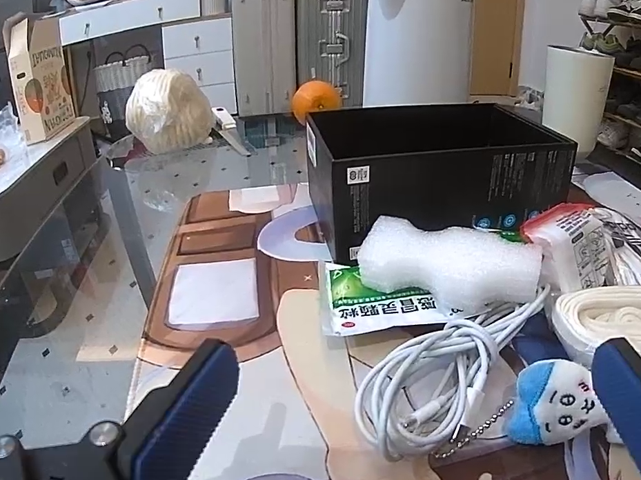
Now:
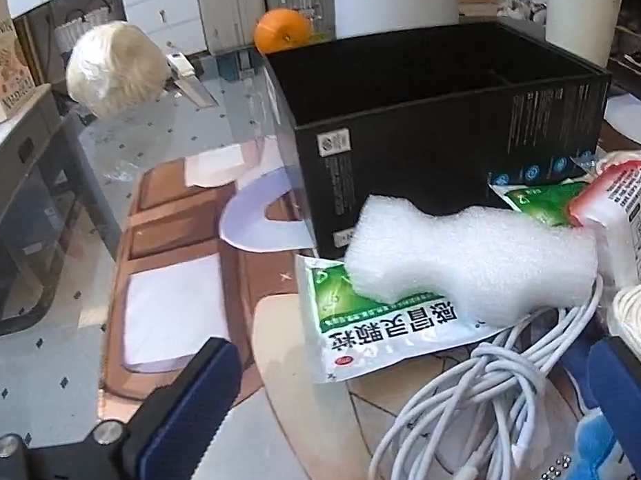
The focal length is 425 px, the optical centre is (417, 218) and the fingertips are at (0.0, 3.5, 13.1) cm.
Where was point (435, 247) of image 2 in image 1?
[423, 250]
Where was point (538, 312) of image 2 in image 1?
[499, 308]
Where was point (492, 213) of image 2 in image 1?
[467, 231]
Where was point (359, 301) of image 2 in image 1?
[364, 290]
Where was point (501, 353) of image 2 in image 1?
[465, 324]
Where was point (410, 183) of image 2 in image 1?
[411, 215]
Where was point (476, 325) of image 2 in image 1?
[450, 313]
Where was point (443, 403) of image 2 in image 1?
[414, 350]
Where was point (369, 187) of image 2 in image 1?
[380, 211]
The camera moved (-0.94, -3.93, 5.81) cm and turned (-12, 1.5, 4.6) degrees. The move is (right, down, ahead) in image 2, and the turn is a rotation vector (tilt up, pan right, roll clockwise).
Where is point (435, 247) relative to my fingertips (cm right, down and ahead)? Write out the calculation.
Match in image 1: (423, 250)
Lens distortion: small
Corrected for the turn = (423, 250) rotated by (12, -1.5, -4.6) degrees = (411, 161)
Shift in y = 161 - 247 = -86 px
Pixels from centre = 161 - 218 = -57 px
Depth = (focal length * move down - pixels from centre * move ahead) / shift = (425 * (-3.93) - (-57) * 5.81) / (-86) = (-1670.25 - (-331.17)) / (-86) = -1339.08 / (-86) = 15.6 cm
Right of the camera = (x - centre x) * depth / focal length = (435 - 417) * 15.6 / 425 = 0.7 cm
Down from the camera = (y - centre y) * depth / focal length = (247 - 218) * 15.6 / 425 = 1.1 cm
Offset = (right, down, depth) - fingertips = (0.7, 1.1, 15.6) - (0.0, 3.5, 13.1) = (0.7, -2.4, 2.5) cm
Between the fingers? no
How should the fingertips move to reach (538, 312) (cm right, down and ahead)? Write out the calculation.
Match in image 1: (499, 308)
Lens distortion: small
Corrected for the turn = (499, 308) rotated by (12, -1.5, -4.6) degrees = (489, 211)
Shift in y = 211 - 312 = -101 px
Pixels from centre = 211 - 218 = -7 px
Depth = (focal length * move down - pixels from centre * move ahead) / shift = (425 * (-3.93) - (-7) * 5.81) / (-101) = (-1670.25 - (-40.67)) / (-101) = -1629.58 / (-101) = 16.1 cm
Right of the camera ~ 4.8 cm
Down from the camera ~ 3.7 cm
Offset = (right, down, depth) - fingertips = (4.8, 3.7, 16.1) - (0.0, 3.5, 13.1) = (4.8, 0.2, 3.0) cm
Between the fingers? no
